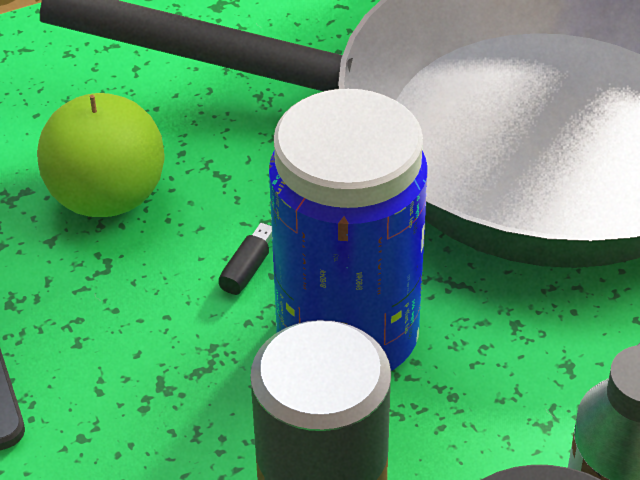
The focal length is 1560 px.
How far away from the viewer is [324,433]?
0.572 meters

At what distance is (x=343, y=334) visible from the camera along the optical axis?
0.597m

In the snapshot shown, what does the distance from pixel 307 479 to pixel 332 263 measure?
0.406 ft

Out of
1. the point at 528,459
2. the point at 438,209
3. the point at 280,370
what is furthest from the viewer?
the point at 438,209

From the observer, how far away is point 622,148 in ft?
2.825

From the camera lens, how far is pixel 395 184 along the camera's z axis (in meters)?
0.665

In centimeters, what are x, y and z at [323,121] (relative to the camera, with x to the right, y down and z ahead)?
(0.2, -5.2, 68.5)

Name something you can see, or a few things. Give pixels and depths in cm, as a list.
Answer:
- plug [246,260]: 79.2 cm

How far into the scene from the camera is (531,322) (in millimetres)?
778

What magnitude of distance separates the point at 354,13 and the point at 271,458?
16.66 inches

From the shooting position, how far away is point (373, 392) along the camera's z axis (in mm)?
578

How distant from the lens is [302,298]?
71.3 cm

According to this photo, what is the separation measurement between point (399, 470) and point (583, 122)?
26.0 cm

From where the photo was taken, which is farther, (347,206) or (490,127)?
(490,127)

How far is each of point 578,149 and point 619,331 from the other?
0.130 m

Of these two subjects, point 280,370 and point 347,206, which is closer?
point 280,370

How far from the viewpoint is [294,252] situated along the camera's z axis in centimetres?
69.5

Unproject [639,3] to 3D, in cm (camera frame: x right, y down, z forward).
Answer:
(18.7, -13.9, 91.3)
